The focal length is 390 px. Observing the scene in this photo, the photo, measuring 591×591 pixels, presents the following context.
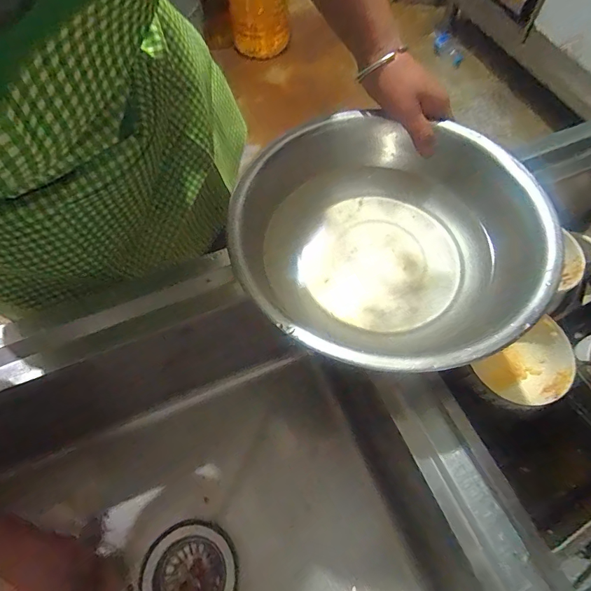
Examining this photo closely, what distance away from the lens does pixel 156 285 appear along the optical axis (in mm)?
559

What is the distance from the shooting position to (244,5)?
166.9 centimetres

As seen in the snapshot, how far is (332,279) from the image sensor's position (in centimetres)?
39.6

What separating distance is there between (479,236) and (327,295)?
0.167 m

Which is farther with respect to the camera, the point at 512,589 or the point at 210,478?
the point at 210,478

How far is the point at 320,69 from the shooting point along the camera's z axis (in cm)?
171.6

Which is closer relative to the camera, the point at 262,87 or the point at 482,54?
the point at 482,54

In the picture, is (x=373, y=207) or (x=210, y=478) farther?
(x=210, y=478)

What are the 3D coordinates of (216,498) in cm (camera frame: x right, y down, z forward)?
(-9.8, 25.2, 49.1)

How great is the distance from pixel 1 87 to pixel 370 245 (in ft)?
1.063

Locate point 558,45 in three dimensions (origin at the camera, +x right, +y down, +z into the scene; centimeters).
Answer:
(86.1, -81.8, 129.3)

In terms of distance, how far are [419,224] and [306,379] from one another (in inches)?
9.91

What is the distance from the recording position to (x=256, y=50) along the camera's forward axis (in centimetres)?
175.4

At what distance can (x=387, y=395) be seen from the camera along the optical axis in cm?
35.5

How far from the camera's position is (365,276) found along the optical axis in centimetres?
40.1

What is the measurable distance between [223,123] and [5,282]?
39.6cm

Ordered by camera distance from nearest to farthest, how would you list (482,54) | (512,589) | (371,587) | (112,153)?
1. (512,589)
2. (112,153)
3. (371,587)
4. (482,54)

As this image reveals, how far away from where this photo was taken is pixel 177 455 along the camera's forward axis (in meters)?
0.501

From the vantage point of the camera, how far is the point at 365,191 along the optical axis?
17.20 inches

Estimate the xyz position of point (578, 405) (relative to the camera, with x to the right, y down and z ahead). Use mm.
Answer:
(319, 124, 445)

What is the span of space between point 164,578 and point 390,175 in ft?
1.738

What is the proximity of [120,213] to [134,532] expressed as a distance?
383 mm

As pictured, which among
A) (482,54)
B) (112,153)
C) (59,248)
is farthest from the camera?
(482,54)
